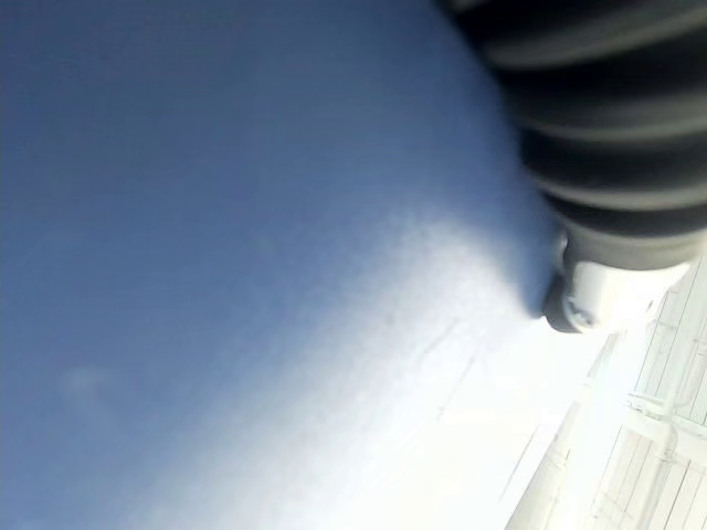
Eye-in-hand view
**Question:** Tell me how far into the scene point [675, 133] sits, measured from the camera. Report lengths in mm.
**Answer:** 81

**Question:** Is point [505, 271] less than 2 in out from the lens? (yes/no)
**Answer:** no

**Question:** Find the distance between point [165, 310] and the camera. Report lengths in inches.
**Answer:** 1.8

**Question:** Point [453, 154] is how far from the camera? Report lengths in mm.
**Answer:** 70

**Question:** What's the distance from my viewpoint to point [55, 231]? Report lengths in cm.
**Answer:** 3.7

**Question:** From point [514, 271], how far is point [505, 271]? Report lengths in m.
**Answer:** 0.005

